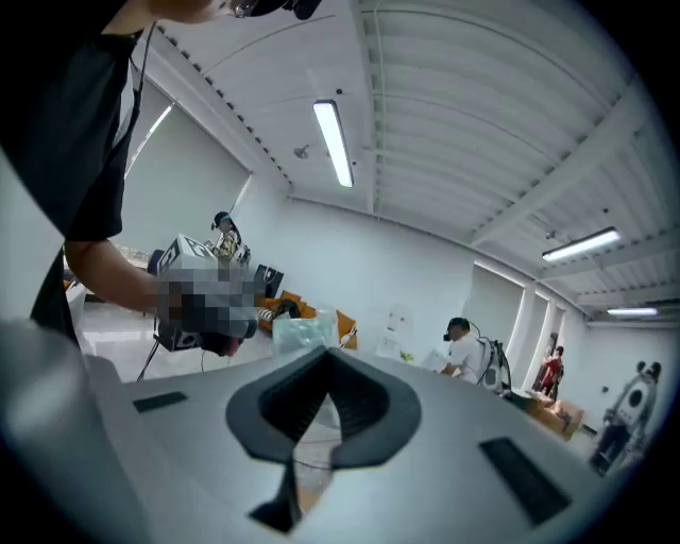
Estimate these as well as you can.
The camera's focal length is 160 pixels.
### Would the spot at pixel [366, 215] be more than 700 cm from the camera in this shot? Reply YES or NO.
NO

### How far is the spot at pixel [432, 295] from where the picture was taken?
257 cm

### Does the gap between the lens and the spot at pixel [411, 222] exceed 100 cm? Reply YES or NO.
YES

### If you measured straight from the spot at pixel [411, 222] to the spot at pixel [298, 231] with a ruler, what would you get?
229 cm

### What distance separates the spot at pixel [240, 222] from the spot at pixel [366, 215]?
242 cm

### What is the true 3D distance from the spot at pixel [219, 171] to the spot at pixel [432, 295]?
415 cm

